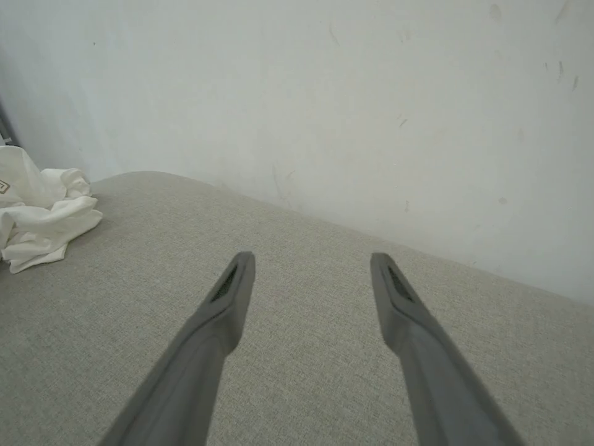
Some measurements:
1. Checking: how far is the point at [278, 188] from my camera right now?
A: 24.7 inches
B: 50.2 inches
A
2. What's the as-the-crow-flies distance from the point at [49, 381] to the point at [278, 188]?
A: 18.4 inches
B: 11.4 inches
A
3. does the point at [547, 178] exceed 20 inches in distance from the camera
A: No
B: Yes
A
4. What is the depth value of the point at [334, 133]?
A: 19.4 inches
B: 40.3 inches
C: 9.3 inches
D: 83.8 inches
A
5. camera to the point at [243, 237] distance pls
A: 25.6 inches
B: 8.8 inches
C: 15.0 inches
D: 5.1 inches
C
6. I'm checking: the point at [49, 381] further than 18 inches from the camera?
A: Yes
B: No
B
